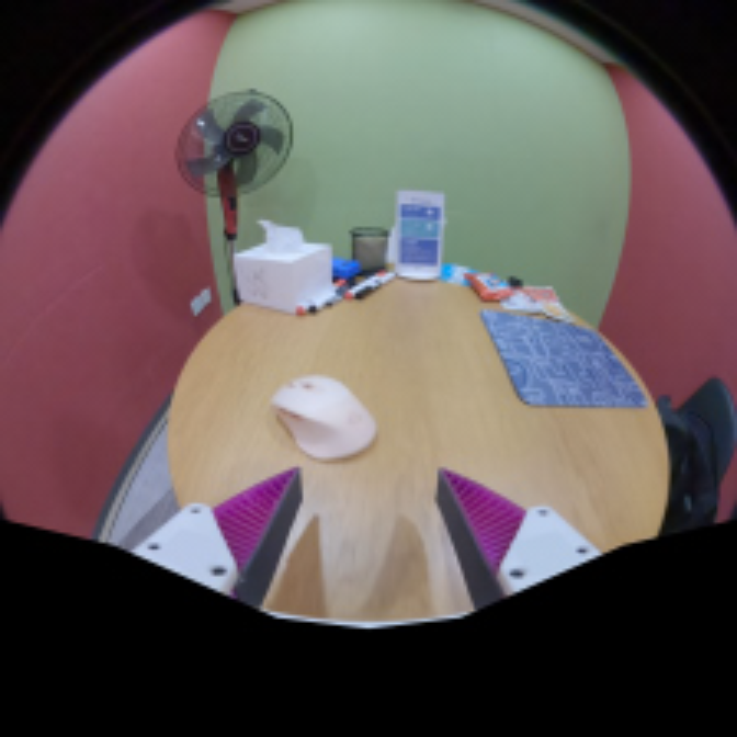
### Of the spot at pixel x=570, y=514 and the spot at pixel x=297, y=284, which is a longer way from the camera? Tell me briefly.
The farther one is the spot at pixel x=297, y=284.

### The spot at pixel x=182, y=435 to the spot at pixel x=488, y=182, how far? Tell me briefly.
146.1 cm

### From this vantage point, how far off is the spot at pixel x=386, y=435? Tell me briefly.
27.4 cm, roughly.

### Estimate the distance from the camera to the spot at pixel x=488, y=182. Tell me briefly.
About 106.3 cm from the camera.

### Tell me the distance from the viewpoint to the spot at pixel x=251, y=317. Tell me briefly.
Depth: 45.9 cm.

### Camera-to-spot at pixel x=182, y=435 range? Tell me briefly.
I'd estimate 25.4 cm.

### I'm checking: the spot at pixel x=360, y=462 further than 11 cm from the camera? Write 1 for yes and 0 for no.
1

